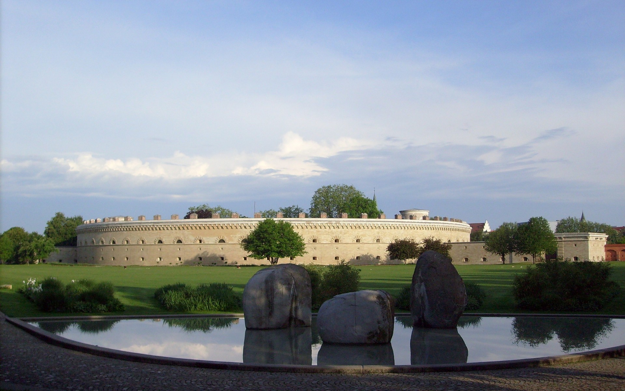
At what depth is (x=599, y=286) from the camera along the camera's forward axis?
56.8ft

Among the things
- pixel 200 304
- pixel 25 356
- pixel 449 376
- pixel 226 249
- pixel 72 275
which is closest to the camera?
pixel 449 376

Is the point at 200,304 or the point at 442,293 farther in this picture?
the point at 200,304

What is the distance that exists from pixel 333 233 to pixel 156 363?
57699 millimetres

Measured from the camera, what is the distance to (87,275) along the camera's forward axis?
1505 inches

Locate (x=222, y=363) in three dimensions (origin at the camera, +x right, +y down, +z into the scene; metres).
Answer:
(-1.30, 2.42, 8.29)

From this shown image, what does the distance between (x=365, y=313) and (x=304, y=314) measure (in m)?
2.47

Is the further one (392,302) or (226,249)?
(226,249)

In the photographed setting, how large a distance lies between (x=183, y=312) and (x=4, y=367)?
28.9 feet

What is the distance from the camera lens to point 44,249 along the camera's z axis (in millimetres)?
68688

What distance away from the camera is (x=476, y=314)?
1535cm

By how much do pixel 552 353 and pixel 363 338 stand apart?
317cm

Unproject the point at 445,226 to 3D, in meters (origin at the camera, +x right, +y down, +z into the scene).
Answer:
(16.68, 3.93, 71.88)

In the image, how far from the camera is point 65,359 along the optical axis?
898cm

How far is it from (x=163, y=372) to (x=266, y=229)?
171 feet

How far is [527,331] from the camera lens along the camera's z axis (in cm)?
1220

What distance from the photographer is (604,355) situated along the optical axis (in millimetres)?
9008

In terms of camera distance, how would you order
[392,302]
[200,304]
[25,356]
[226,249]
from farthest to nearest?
[226,249] → [200,304] → [392,302] → [25,356]

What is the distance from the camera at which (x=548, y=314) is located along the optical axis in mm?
15359

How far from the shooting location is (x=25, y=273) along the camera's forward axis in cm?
3894

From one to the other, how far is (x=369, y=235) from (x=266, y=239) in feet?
44.4

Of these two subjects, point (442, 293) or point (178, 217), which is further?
point (178, 217)

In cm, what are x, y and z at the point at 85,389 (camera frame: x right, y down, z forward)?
(-277, 236, 700)
